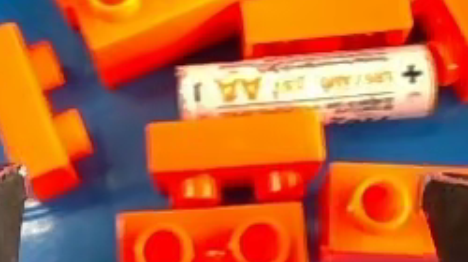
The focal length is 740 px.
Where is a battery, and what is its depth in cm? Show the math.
Location: (306, 83)
Endpoints: (179, 96), (437, 80)
Span in the image = √((437 - 179)² + (96 - 80)²) = 258 px
Real span ≈ 4.7 cm
Distance from the camera = focal length × real span / span in the image = 740 × 4.7 / 258 = 13.5 cm
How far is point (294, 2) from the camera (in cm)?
13.6
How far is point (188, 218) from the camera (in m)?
0.120
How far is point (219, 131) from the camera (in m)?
0.129
